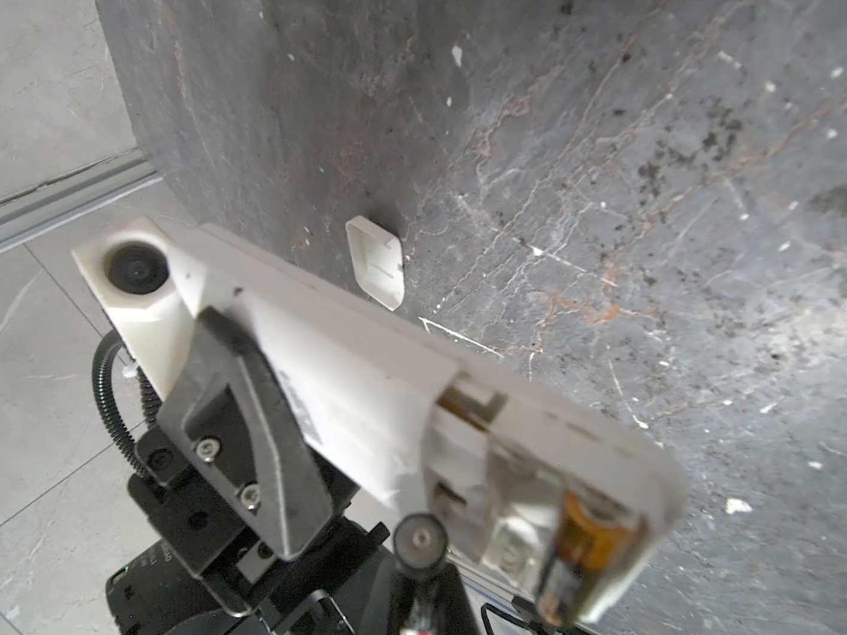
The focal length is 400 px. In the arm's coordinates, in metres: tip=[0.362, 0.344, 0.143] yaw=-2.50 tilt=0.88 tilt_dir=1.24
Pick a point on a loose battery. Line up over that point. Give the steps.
Loose battery: at (422, 543)
Going straight down, the gripper lands at: (657, 289)
Gap right in the picture ≈ -0.002 m
Gap up in the picture ≈ 0.021 m, ignoring height (the point only appears below the landing spot because of the viewpoint)
Picture right, in the arm's axes = (cos(yaw), sin(yaw)) = (cos(-2.50), sin(-2.50)) = (-0.801, -0.598)
Picture up, in the arm's axes = (-sin(yaw), cos(yaw)) = (0.598, -0.801)
Move = gap right × picture right + gap up × picture up = -0.002 × (-0.801, -0.598) + 0.021 × (0.598, -0.801) = (0.014, -0.016) m
Goal = tip + move = (0.362, 0.344) + (0.014, -0.016) = (0.376, 0.328) m
Length of the move = √(0.014² + (-0.016)²) = 0.021 m
Already lined up (within 0.02 m)? 0.021 ≥ 0.02, so no
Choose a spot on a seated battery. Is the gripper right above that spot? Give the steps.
Seated battery: at (586, 550)
Going straight down, the gripper lands at: (657, 289)
Gap right in the picture ≈ 0.020 m, ignoring height (the point only appears left of the landing spot because of the viewpoint)
Gap up in the picture ≈ 0.043 m, ignoring height (the point only appears below the landing spot because of the viewpoint)
Picture right, in the arm's axes = (cos(yaw), sin(yaw)) = (cos(-2.50), sin(-2.50)) = (-0.801, -0.598)
Picture up, in the arm's axes = (-sin(yaw), cos(yaw)) = (0.598, -0.801)
Move = gap right × picture right + gap up × picture up = 0.020 × (-0.801, -0.598) + 0.043 × (0.598, -0.801) = (0.010, -0.046) m
Goal = tip + move = (0.362, 0.344) + (0.010, -0.046) = (0.372, 0.298) m
Length of the move = √(0.010² + (-0.046)²) = 0.047 m
Lined up (within 0.02 m)? 0.047 ≥ 0.02, so no
